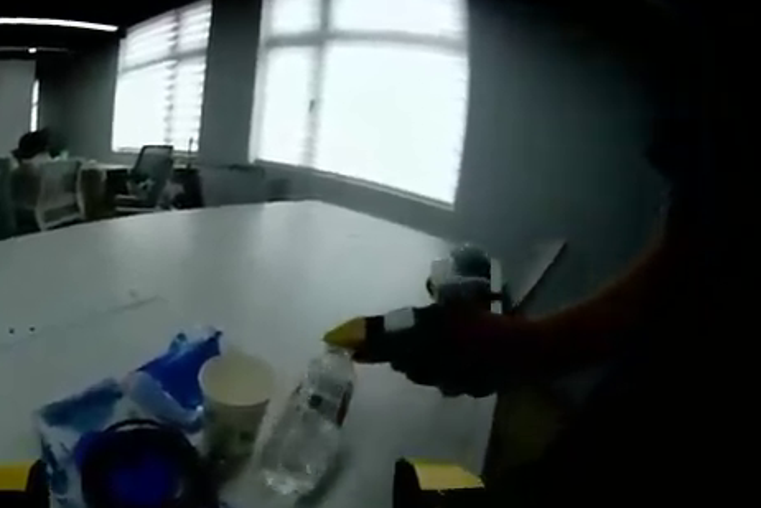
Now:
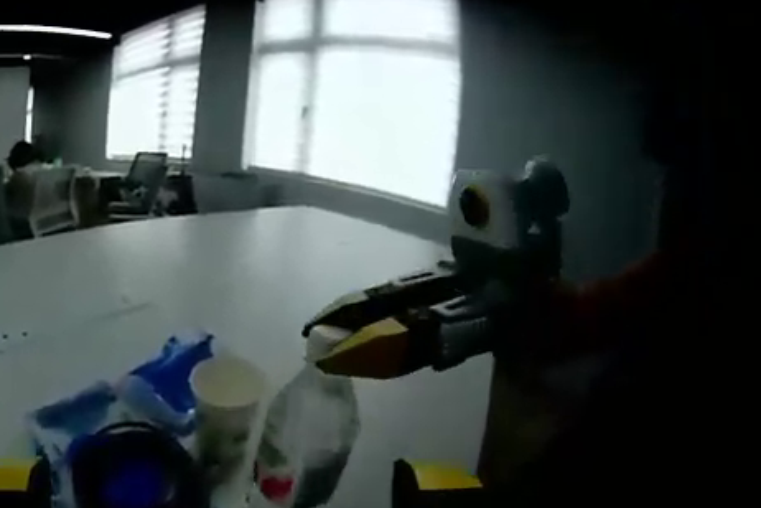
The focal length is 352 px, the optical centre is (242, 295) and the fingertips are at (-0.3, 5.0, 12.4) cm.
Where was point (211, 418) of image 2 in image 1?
[220, 415]
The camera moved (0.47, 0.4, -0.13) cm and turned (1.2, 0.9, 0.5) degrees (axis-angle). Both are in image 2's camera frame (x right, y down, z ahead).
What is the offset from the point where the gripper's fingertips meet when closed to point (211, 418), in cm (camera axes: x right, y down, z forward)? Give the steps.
Same point in image 1: (220, 415)
Lens distortion: small
With the camera's turn undone = (220, 415) rotated by (-1.2, -0.9, -0.5) degrees = (215, 424)
Parallax in y = 424 − 418 = 6 px, too small to triangulate
Depth by eye ≈ 29.0 cm
Right of the camera ≈ -2.6 cm
Down from the camera ≈ 10.6 cm
Offset = (right, down, depth) − fingertips = (-2.6, 10.6, 29.0) − (-0.3, 5.0, 12.4) = (-2.3, 5.6, 16.6) cm
Between the fingers? no
